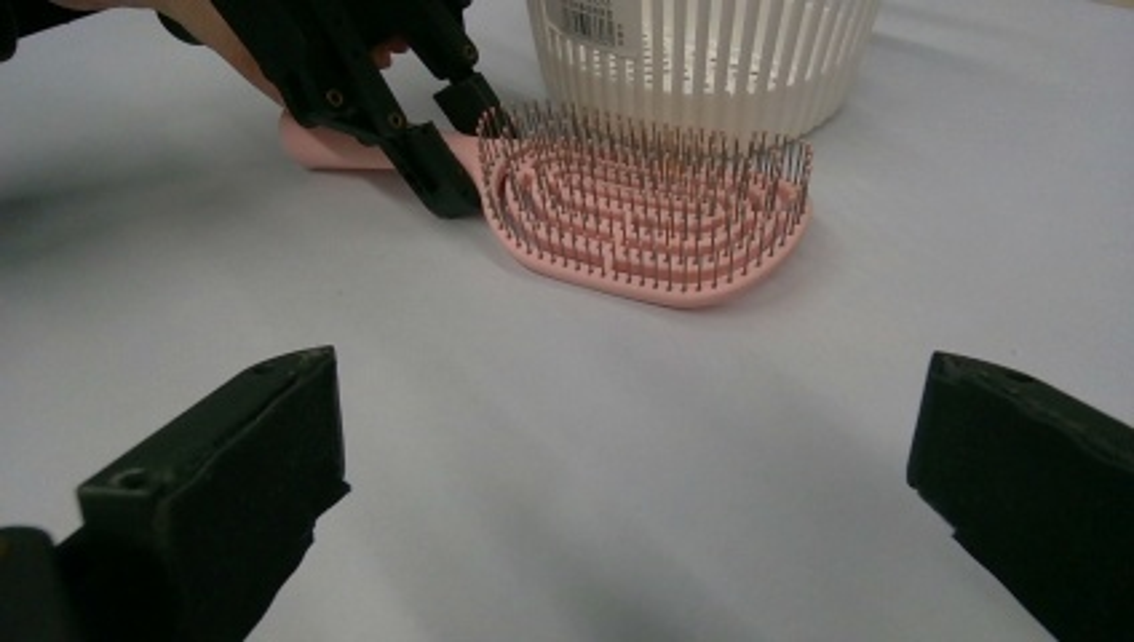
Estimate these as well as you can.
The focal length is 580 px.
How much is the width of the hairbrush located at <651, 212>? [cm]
Approximately 11.5 cm
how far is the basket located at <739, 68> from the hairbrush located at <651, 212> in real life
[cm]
Approximately 6.3 cm
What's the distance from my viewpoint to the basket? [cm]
Approximately 21.0 cm
